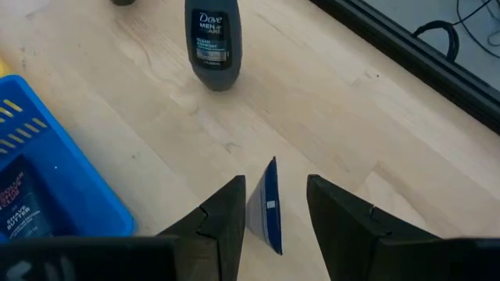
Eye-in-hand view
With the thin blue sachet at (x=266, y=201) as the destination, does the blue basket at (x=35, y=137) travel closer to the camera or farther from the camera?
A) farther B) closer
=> B
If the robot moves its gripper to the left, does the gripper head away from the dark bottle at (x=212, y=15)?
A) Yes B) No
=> B
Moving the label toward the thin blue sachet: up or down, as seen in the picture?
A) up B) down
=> B
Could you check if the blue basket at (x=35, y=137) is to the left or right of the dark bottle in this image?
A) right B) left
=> B
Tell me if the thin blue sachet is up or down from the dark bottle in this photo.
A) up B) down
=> B
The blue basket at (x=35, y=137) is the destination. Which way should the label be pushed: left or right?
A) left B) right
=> A
